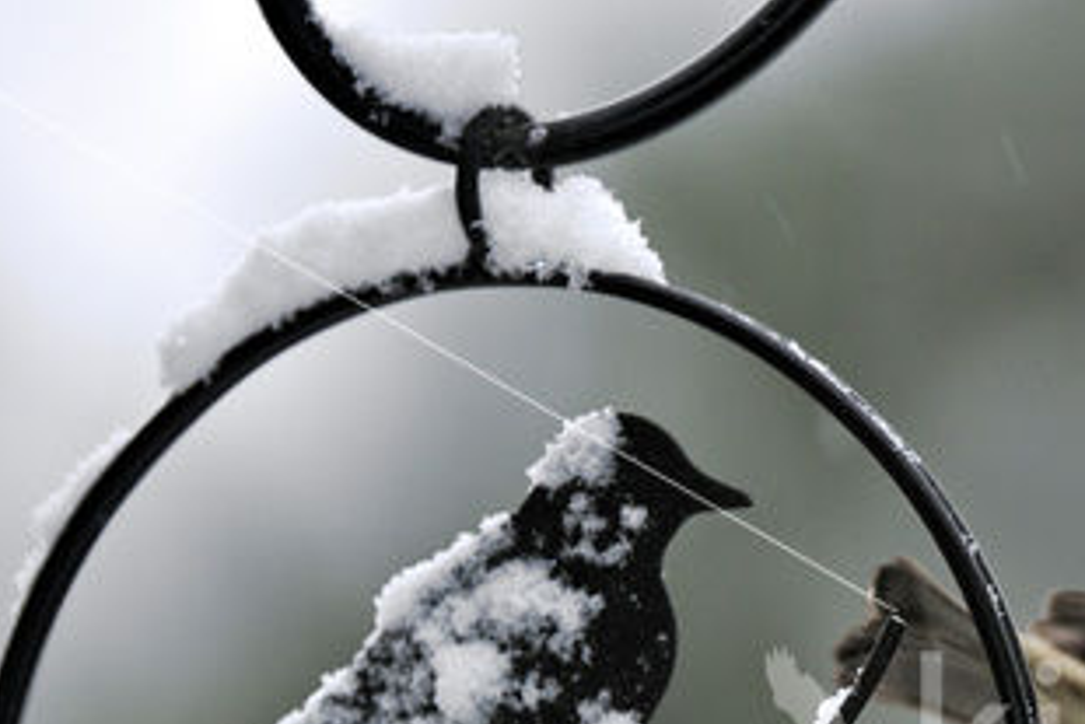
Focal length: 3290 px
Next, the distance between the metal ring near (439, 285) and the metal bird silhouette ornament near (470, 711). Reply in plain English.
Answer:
The distance from the metal ring near (439, 285) to the metal bird silhouette ornament near (470, 711) is 5.8 centimeters.
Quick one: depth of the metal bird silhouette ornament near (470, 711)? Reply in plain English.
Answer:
In this image, the depth of the metal bird silhouette ornament near (470, 711) is roughly 45.0 centimeters.
